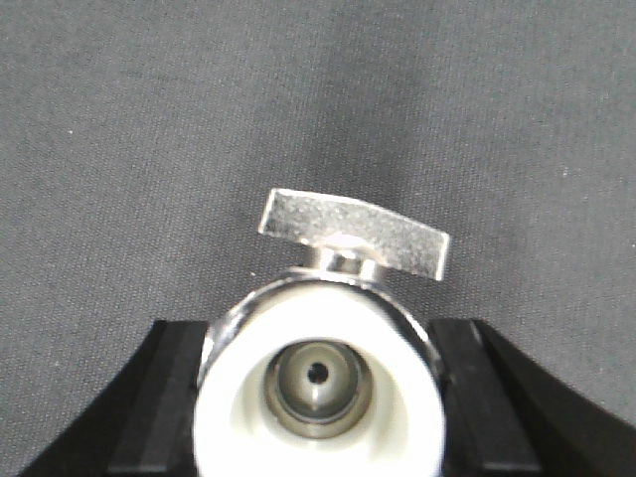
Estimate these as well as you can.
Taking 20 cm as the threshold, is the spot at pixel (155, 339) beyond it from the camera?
Nope
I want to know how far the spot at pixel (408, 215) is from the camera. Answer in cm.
The depth is 26.7 cm.
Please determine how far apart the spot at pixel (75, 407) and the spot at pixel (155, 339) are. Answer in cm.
About 17.8 cm apart.
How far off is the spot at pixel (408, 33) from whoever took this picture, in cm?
Estimated at 28.6 cm.
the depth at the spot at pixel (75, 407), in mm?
I'd estimate 249 mm.
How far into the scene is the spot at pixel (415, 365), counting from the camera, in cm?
Close to 9.5 cm.
